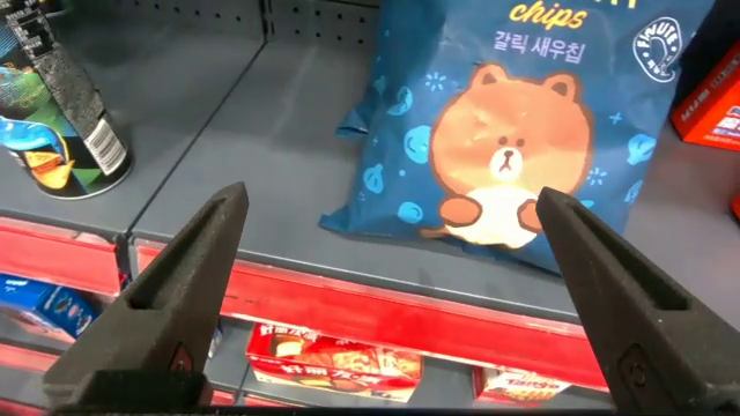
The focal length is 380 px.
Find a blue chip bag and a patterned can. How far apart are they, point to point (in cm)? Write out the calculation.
Blue chip bag: at (515, 104), depth: about 19.7 cm
Patterned can: at (60, 140), depth: about 23.5 cm
Difference in the image plane: about 27.2 cm
Depth difference = 23.5 - 19.7 = 3.8 cm
Straight-line distance = sqrt(difference in the image plane^2 + depth difference^2) = sqrt(27.2^2 + 3.8^2) = 27.5 cm
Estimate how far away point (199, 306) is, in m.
0.09
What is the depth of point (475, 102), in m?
0.20
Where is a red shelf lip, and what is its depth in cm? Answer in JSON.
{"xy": [448, 329], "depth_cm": 24.8}
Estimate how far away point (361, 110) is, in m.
0.33
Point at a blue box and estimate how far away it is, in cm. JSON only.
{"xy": [50, 306], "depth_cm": 55.7}
